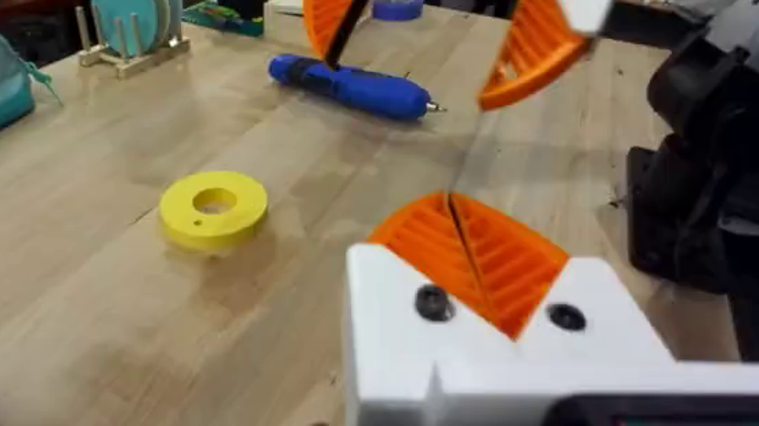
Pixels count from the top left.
Give me a length estimate for the blue screwdriver at pixel (350, 87). Answer: 0.214 m
I'm curious how wide the blue screwdriver at pixel (350, 87) is. Answer: 0.048 m
Depth reading at the blue screwdriver at pixel (350, 87)? Answer: 0.583 m
